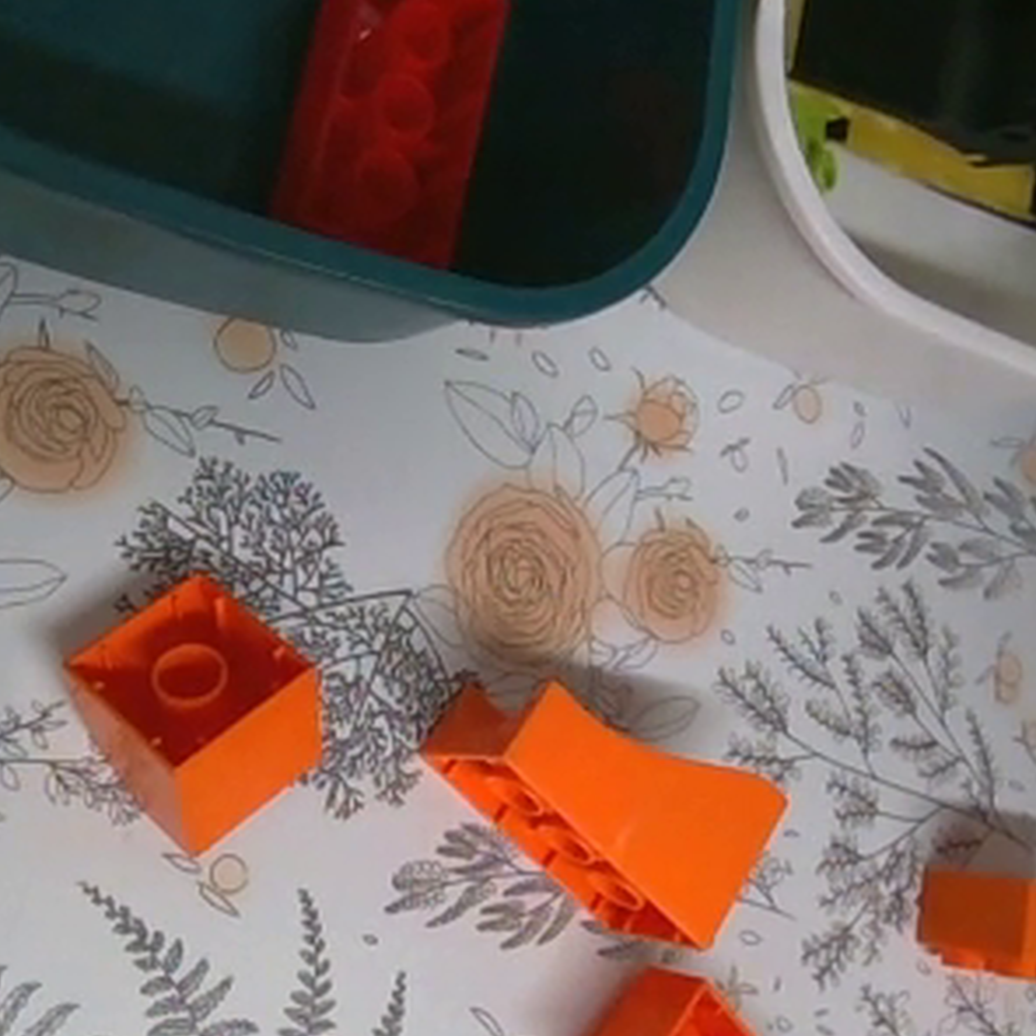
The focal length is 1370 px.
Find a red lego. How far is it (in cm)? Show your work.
Pixel: (404, 50)
Edges: (304, 69), (485, 113)
Apparent size = sqrt((485 - 304)^2 + (113 - 69)^2) = 186 px
Actual size: about 3.6 cm
Depth = focal length * actual size / apparent size = 1370 * 3.6 / 186 = 26.5 cm
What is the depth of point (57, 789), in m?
0.24
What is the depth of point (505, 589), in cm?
29.3
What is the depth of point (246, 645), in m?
0.24
